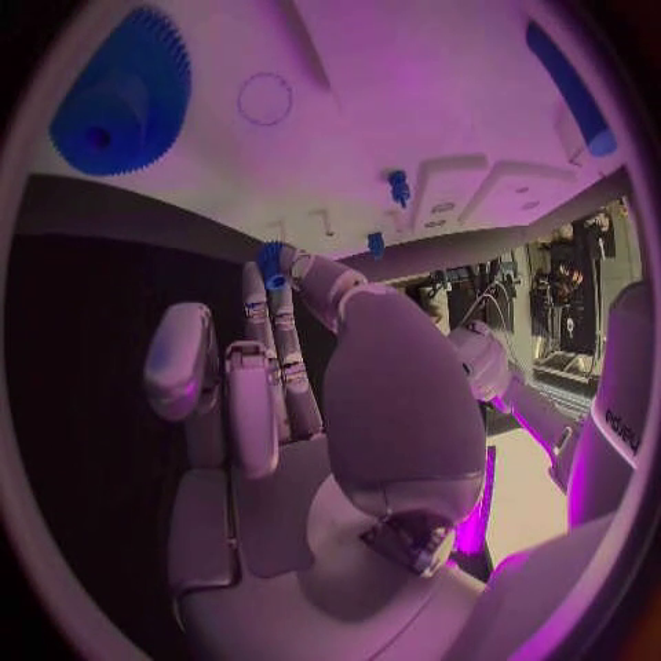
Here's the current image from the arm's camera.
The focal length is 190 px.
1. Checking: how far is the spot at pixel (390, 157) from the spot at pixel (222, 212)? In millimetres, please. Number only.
125
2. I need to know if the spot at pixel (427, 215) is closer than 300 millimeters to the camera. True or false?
true
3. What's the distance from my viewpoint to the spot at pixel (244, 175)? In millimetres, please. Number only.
94
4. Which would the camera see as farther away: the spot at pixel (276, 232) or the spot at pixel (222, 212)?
spot at pixel (276, 232)
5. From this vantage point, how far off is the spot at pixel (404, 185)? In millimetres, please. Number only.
113
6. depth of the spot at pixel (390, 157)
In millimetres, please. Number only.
97
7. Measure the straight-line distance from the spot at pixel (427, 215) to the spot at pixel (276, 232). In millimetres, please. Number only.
165
